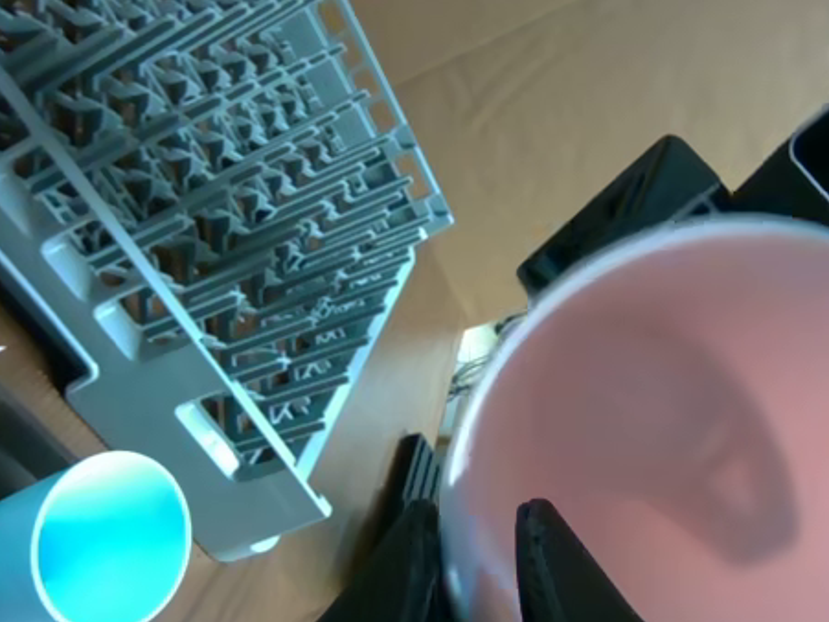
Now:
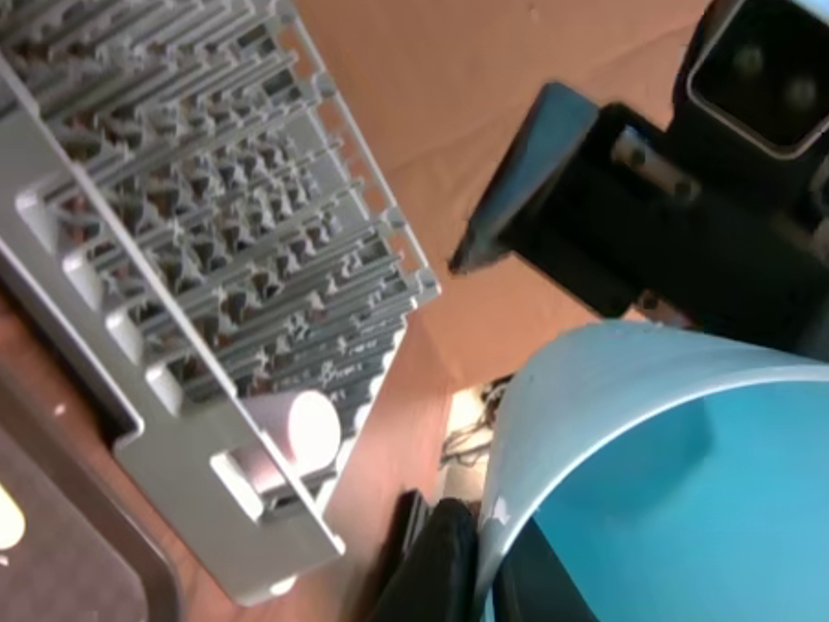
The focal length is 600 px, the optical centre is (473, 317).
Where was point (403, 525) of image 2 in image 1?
[403, 472]
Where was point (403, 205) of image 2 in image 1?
[414, 122]
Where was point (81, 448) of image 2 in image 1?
[23, 394]
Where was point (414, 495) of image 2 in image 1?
[417, 440]
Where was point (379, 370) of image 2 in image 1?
[382, 307]
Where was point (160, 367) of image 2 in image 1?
[113, 305]
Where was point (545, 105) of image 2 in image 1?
moved
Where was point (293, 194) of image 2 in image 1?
[289, 106]
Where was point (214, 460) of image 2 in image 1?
[180, 411]
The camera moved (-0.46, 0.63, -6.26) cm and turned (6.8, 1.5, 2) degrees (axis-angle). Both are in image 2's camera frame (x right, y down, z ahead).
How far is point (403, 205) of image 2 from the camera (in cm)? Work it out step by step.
In image 1: (414, 122)
Lens distortion: small
With the camera's turn undone = (414, 122) rotated by (-6.8, -1.5, -2) degrees = (395, 200)
Parallax in x = 395 - 403 = -8 px, too small to triangulate
Estimated depth ≈ 94.5 cm
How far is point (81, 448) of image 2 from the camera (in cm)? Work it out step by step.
In image 1: (23, 394)
Lens distortion: small
With the camera's turn undone = (23, 394) rotated by (-6.8, -1.5, -2) degrees = (-9, 487)
Parallax in x = -9 - 81 = -90 px
Pixels from centre = -9 - 473 = -482 px
Depth = (focal length * move right - pixels from centre * move ahead) / parallax = (600 * (-0.46) - (-482) * (-6.26)) / (-90) = (-276 - 3017.32) / (-90) = -3293.32 / (-90) = 36.6 cm
